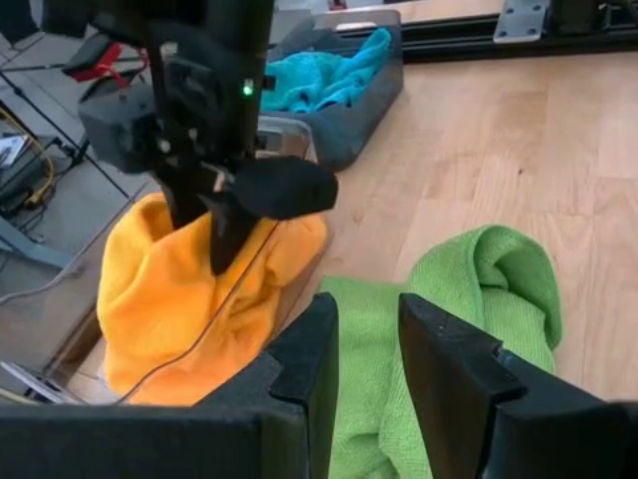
The surface at (13, 128) — depth? Roughly is fine.
~2824 mm

which one is more distant the surface at (322, 248) or the surface at (202, 434)
the surface at (322, 248)

Farther one, the surface at (517, 379) or the surface at (186, 206)?
the surface at (186, 206)

From the camera, how far is the surface at (633, 286)? Roughly is fine.
~290 mm

What's the depth of the surface at (91, 85) in this frame? Roughly is fine.
~3026 mm

